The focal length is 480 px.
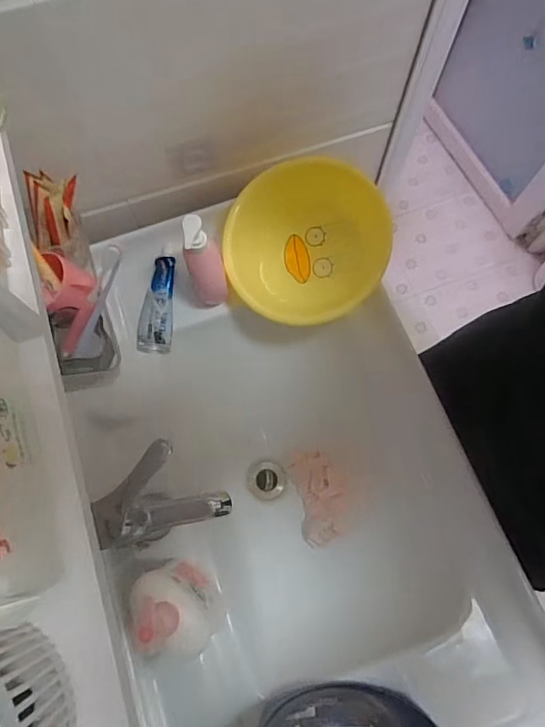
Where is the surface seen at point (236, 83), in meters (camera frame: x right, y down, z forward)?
(-0.043, -0.340, 0.568)

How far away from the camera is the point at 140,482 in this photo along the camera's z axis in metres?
0.46

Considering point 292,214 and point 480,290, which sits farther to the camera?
point 480,290

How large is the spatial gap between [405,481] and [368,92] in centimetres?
54.3

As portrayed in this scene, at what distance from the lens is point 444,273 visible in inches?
60.53

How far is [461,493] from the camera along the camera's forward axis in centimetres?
69.1

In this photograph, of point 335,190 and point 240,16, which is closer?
point 240,16

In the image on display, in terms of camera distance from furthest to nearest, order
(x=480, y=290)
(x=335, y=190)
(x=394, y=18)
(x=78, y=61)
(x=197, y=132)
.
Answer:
(x=480, y=290)
(x=335, y=190)
(x=197, y=132)
(x=394, y=18)
(x=78, y=61)

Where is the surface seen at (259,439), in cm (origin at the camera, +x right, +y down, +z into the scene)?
(-2.0, 11.4, 73.0)

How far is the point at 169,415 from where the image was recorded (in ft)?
2.25

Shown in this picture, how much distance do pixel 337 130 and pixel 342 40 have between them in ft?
0.47

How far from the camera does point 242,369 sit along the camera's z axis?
727 millimetres

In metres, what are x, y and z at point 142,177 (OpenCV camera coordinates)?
(-0.182, -0.262, 0.662)

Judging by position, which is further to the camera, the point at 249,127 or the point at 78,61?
the point at 249,127

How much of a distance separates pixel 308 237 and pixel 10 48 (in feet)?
1.38

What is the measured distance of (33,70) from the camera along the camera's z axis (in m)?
0.47

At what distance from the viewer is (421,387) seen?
0.73 meters

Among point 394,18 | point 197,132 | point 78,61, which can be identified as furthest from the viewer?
point 197,132

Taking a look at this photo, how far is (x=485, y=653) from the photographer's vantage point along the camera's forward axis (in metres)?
0.58

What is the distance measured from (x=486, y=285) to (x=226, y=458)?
1.16 metres

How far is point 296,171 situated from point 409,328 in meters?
0.96

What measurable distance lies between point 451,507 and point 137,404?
1.532ft

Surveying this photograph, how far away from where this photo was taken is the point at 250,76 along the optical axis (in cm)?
56.4
